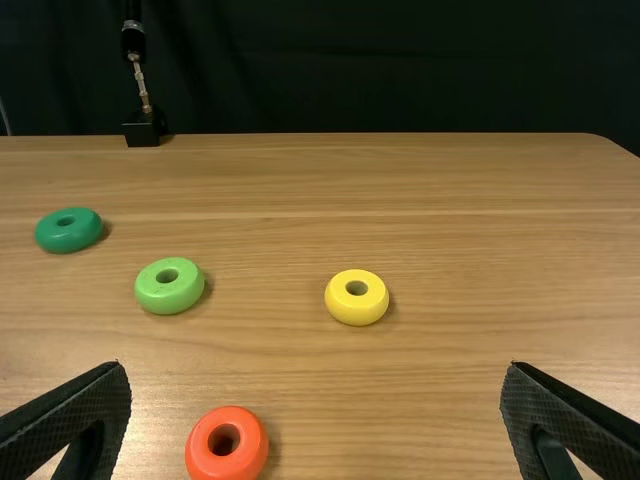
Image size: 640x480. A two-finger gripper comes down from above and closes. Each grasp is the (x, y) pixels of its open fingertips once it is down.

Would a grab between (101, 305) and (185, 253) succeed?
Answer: No

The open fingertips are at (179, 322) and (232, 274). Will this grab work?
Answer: No

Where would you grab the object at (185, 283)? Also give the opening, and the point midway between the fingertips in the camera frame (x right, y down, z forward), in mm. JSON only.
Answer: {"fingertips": [[123, 307], [217, 278]], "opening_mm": 75, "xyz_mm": [-114, 41, 315]}

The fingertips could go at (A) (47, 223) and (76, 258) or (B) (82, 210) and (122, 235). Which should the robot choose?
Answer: A

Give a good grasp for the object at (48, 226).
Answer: [[26, 250], [113, 221]]

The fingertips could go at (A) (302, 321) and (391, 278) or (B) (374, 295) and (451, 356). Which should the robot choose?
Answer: A

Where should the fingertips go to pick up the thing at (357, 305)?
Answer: [[312, 299], [400, 309]]

